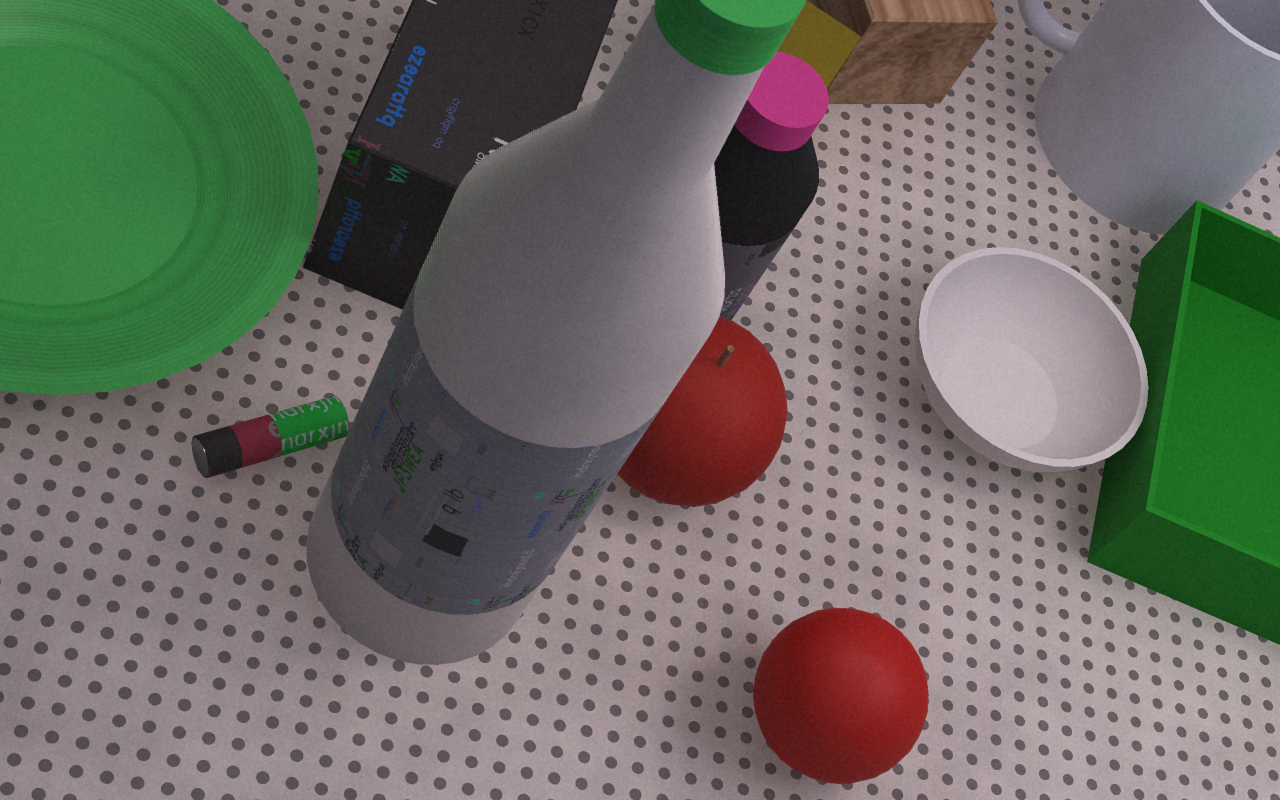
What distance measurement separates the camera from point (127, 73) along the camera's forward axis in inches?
30.92

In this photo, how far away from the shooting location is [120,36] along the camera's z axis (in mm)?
787

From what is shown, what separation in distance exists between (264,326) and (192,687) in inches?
5.27

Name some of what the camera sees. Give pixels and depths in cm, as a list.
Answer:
- bowl [1029,361]: 85.3 cm
- bottle [539,343]: 55.8 cm

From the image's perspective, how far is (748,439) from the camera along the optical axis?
0.735 m

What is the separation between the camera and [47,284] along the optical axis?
0.735m

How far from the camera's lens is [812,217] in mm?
859

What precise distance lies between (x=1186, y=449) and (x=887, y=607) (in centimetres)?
15.4

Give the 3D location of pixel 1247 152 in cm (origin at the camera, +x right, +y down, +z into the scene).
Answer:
(23.6, -9.6, 86.8)

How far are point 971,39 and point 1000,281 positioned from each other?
9.9 cm

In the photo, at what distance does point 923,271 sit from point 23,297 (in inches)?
13.34

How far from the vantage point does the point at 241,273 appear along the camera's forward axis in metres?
0.750

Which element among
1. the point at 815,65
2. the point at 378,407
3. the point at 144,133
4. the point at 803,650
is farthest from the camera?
the point at 815,65

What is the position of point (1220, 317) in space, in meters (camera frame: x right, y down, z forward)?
(0.233, -0.033, 0.898)

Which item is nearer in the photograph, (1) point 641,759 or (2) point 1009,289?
(1) point 641,759

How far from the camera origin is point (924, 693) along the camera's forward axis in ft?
2.345

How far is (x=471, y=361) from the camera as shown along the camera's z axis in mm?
575

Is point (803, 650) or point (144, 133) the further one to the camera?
point (144, 133)
